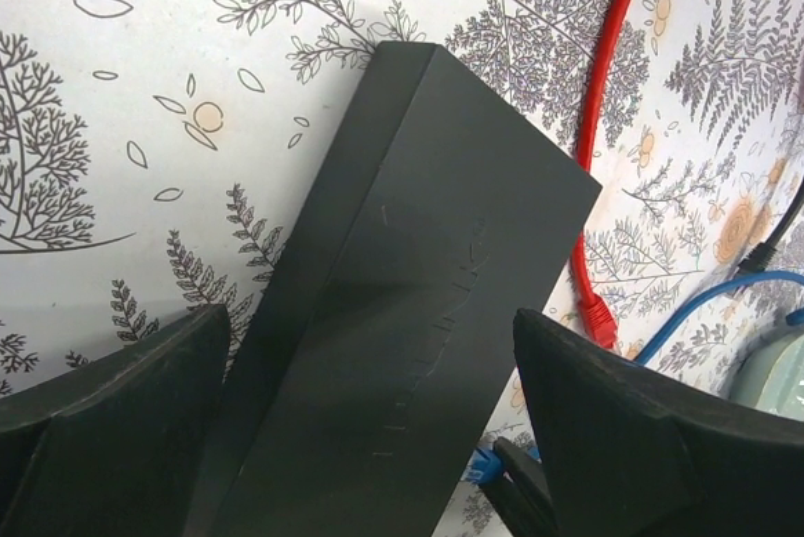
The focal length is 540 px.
The switch at (399, 332) lies roughly 15 millimetres from the fingertips.
